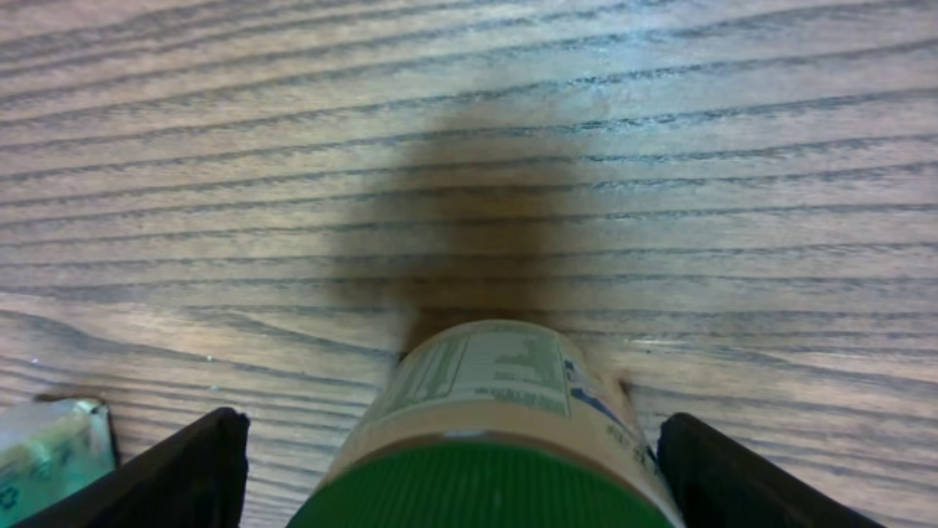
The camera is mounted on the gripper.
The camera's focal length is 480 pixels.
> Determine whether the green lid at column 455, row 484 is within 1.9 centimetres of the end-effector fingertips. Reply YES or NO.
NO
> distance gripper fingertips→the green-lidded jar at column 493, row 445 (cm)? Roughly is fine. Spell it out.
Three centimetres
